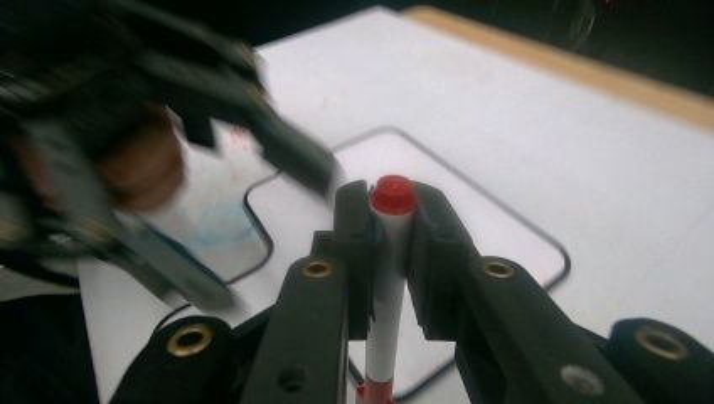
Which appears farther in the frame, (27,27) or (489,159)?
(489,159)

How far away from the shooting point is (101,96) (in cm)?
14.5

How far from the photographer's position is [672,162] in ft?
0.990

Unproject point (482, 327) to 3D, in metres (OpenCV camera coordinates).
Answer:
(0.021, 0.021, 0.062)

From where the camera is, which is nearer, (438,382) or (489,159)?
(438,382)

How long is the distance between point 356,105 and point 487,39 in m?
0.248

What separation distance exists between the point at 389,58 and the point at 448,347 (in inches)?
14.98

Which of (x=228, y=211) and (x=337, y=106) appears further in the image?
(x=337, y=106)

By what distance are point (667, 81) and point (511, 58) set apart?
143.5 centimetres

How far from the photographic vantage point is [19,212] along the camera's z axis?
13.0 centimetres

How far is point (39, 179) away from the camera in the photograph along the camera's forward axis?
131 mm

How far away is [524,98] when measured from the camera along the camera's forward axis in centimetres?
38.5

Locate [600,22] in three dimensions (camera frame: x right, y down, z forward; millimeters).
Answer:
(1052, -773, 1566)

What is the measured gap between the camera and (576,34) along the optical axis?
5.416ft

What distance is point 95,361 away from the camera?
8.28 inches

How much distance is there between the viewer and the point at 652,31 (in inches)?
55.51

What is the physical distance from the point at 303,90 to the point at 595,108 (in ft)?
1.018
